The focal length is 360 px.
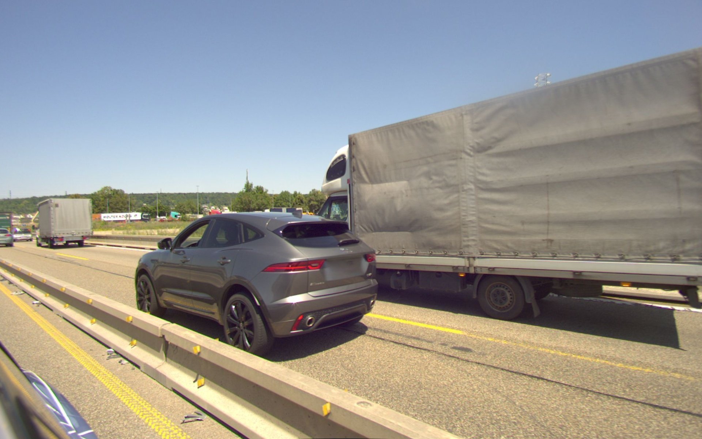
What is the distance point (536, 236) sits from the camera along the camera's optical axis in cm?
491

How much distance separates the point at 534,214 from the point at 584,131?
116cm

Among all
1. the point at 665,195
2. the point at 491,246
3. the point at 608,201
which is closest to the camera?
the point at 665,195

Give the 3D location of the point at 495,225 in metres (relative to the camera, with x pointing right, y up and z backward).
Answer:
(2.16, -0.10, -5.26)

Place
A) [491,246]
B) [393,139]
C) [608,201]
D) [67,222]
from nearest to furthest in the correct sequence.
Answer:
1. [608,201]
2. [491,246]
3. [393,139]
4. [67,222]

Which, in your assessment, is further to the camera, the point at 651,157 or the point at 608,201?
the point at 608,201

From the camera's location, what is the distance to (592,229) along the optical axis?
451 cm

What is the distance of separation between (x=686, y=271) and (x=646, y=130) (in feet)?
5.14

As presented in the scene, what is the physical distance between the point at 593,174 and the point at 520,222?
1029 millimetres

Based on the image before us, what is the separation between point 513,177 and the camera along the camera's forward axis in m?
5.08

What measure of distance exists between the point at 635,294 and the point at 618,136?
6.91 ft

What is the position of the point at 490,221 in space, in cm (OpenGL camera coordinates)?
(211, -5, -531)

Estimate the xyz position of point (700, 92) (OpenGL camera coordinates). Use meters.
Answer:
(3.78, 1.30, -3.88)

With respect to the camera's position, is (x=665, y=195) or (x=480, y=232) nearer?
(x=665, y=195)

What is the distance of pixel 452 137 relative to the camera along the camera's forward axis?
18.5 ft

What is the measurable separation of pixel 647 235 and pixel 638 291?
1.10 metres

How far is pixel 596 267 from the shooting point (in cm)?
451

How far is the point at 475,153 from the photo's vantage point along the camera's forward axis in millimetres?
5411

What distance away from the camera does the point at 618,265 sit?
171 inches

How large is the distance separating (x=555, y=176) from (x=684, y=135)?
1.29m

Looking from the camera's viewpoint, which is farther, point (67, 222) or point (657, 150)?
point (67, 222)

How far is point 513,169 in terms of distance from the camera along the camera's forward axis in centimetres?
509

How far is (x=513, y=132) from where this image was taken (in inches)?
201
